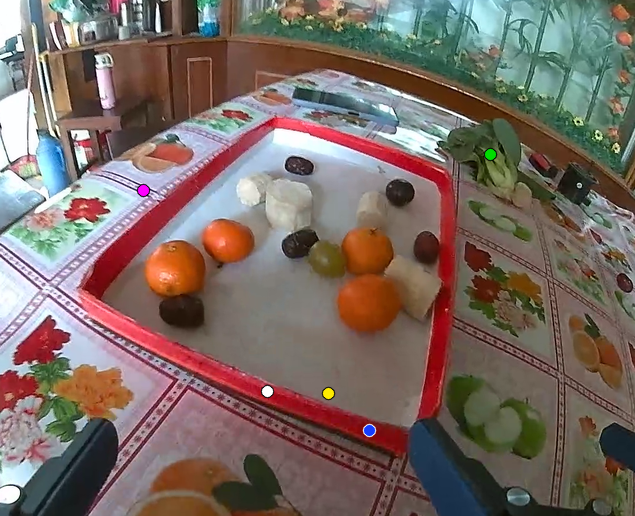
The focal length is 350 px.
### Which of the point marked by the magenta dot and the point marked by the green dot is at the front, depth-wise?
point marked by the magenta dot

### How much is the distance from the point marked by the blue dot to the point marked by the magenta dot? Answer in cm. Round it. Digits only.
26

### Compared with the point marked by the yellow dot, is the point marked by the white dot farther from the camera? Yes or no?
no

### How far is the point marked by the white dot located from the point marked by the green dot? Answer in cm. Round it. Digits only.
43

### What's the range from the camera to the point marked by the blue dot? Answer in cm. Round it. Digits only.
14

